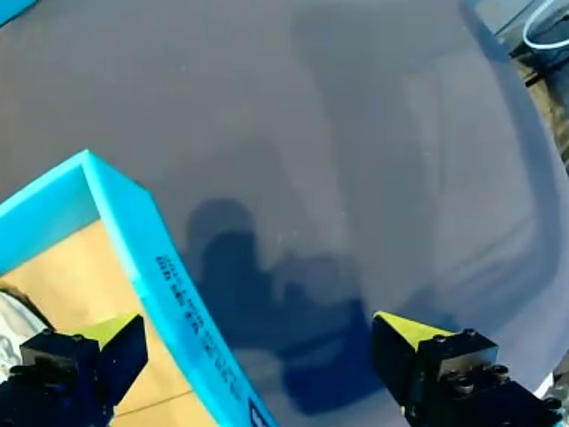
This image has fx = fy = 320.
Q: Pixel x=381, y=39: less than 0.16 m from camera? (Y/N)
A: N
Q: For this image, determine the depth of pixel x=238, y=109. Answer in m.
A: about 0.338 m
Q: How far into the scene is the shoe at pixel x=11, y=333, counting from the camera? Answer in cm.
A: about 21.1 cm
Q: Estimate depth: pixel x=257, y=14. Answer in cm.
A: about 35.8 cm
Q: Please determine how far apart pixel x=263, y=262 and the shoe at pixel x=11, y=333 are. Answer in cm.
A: about 28.4 cm
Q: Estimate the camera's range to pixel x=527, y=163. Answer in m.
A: about 0.403 m
